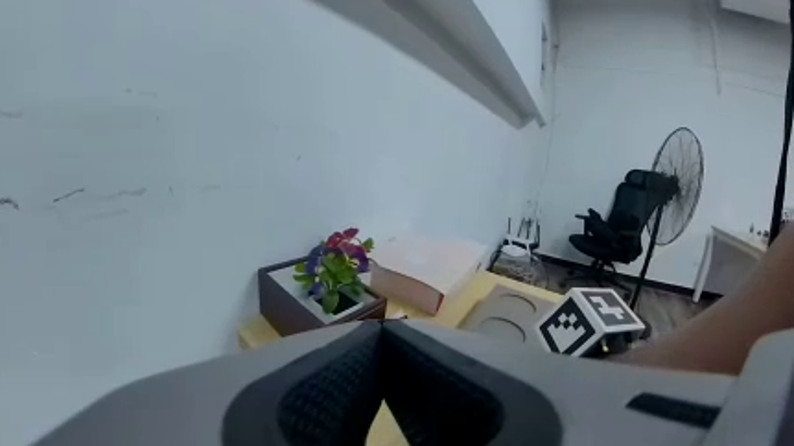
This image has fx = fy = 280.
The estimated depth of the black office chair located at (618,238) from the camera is 1.93 metres.
